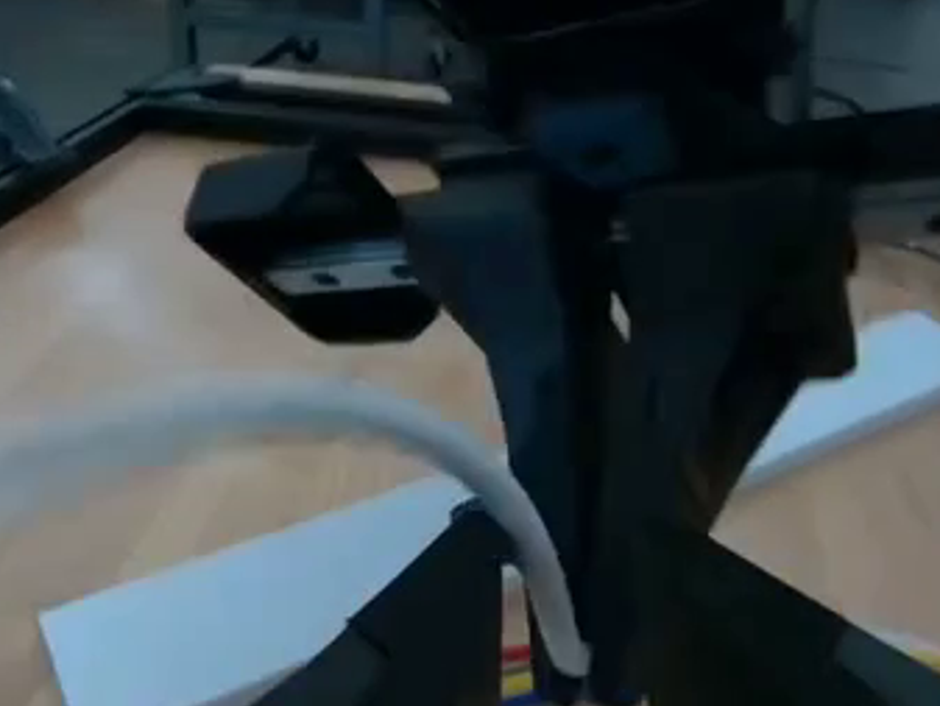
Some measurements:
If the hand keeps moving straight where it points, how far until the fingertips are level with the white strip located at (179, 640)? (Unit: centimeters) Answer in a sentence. Moving straight along its axis, the tool tip reaches the level of the white strip located at (179, 640) after 10.8 cm.
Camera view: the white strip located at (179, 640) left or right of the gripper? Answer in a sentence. Relative to my fingers, the white strip located at (179, 640) is on my left.
